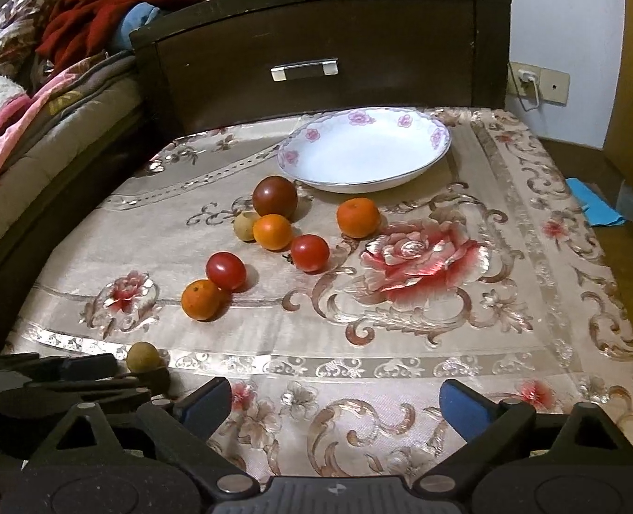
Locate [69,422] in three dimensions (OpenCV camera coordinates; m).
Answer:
(-0.063, 0.038, 0.062)

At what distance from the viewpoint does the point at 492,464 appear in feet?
0.179

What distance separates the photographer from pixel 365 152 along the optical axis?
36.9 cm

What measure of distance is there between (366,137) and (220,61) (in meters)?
0.247

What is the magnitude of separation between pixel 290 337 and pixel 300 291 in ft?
0.131

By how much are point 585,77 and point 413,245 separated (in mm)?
816

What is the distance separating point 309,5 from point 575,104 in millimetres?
726

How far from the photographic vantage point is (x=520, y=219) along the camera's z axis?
0.258 metres

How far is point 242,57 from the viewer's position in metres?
0.423

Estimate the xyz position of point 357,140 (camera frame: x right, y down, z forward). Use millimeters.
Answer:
(47, -138, 389)

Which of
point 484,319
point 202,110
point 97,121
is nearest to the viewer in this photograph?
point 484,319

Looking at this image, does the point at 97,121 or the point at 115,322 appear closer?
the point at 115,322

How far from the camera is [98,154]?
42.6 cm

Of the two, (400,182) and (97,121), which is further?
(97,121)

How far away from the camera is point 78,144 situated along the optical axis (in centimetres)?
37.7

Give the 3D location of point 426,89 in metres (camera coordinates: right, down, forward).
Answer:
(0.142, -0.230, 0.409)

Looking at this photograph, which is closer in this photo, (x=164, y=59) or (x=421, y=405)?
(x=421, y=405)

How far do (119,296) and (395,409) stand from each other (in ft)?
0.856

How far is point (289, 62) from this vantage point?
0.420m

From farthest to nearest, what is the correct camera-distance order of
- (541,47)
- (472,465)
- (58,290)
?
(541,47)
(58,290)
(472,465)

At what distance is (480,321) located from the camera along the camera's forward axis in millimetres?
200

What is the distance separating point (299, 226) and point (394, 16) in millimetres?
301

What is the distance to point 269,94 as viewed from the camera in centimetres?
45.8
